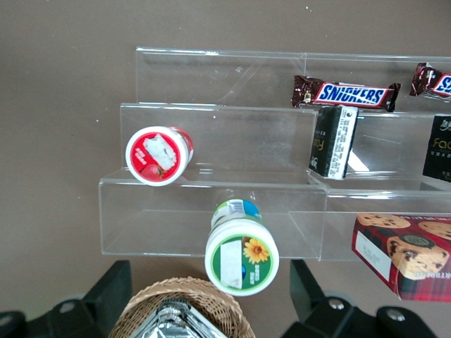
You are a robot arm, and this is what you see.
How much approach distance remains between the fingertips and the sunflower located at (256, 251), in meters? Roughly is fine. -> roughly 0.04 meters
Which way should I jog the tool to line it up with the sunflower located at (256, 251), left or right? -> right
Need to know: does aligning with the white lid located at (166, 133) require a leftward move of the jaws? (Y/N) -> Y
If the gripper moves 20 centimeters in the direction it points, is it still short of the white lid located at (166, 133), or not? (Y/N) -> N
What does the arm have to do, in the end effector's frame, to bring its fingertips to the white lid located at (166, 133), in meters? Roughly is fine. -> 0.05 meters left / 0.07 meters up / 0.10 meters forward
